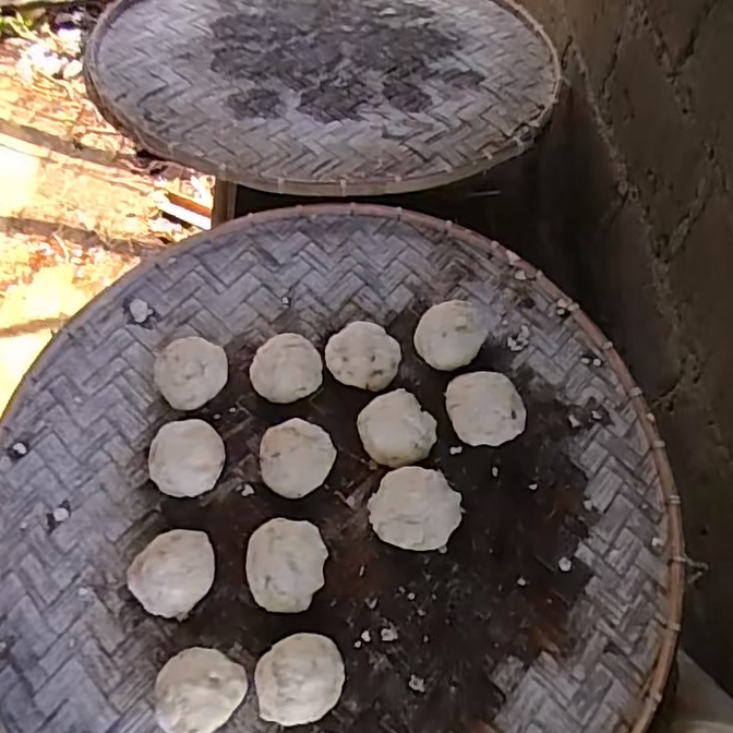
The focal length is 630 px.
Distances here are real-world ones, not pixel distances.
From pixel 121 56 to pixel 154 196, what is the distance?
29.31 inches

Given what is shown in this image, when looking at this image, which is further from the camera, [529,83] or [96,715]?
[529,83]

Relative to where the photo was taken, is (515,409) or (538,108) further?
(538,108)

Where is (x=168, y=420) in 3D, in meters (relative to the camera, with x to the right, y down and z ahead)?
(-0.215, 0.059, 0.710)

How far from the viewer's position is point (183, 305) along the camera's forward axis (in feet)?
2.543

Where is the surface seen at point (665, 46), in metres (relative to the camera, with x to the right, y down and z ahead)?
(0.377, -0.402, 0.773)

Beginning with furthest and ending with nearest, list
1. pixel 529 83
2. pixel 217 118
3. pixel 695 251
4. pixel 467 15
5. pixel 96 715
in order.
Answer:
pixel 467 15 > pixel 529 83 > pixel 217 118 > pixel 695 251 > pixel 96 715

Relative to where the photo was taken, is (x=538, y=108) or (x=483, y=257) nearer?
(x=483, y=257)

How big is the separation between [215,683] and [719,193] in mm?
727

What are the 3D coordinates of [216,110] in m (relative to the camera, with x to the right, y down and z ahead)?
(-0.207, -0.357, 0.896)

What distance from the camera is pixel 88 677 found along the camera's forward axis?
0.609 m

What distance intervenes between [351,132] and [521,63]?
339mm

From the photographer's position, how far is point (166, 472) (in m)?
0.650

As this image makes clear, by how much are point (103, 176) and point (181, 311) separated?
3.843ft

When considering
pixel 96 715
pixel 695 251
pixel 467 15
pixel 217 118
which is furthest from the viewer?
pixel 467 15

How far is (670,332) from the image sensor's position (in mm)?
840

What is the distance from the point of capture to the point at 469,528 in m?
0.663

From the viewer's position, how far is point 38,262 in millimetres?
1595

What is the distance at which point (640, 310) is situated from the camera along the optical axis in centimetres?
92.0

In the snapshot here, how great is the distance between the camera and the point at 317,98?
0.919 metres

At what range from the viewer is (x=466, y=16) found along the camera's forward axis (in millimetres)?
1076

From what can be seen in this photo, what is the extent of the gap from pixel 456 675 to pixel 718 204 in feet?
1.918

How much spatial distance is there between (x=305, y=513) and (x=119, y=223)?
1.274 metres
